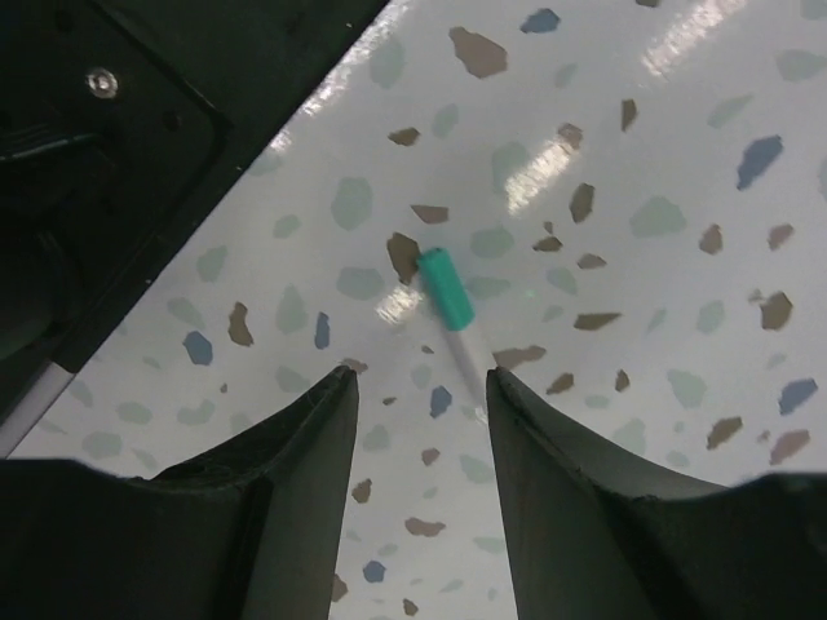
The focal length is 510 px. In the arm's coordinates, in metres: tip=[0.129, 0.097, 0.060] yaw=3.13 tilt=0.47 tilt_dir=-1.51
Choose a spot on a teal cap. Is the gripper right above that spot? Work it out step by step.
Teal cap: at (443, 283)
Spot straight below the gripper: (425, 306)
Gap right in the image ≈ 0.007 m
Gap up in the image ≈ 0.012 m
Image right, in the arm's axes = (cos(yaw), sin(yaw)) = (cos(3.13), sin(3.13)) = (-1.000, 0.012)
Image up, in the arm's axes = (-sin(yaw), cos(yaw)) = (-0.012, -1.000)
Move = gap right · image right + gap up · image up = 0.007 · (-1.000, 0.012) + 0.012 · (-0.012, -1.000) = (-0.007, -0.012) m
Target = tip + move = (0.129, 0.097) + (-0.007, -0.012) = (0.122, 0.085) m
Length of the move = √((-0.007)² + (-0.012)²) = 0.014 m
Lined up (within 0.02 m)? 0.014 < 0.02, so yes
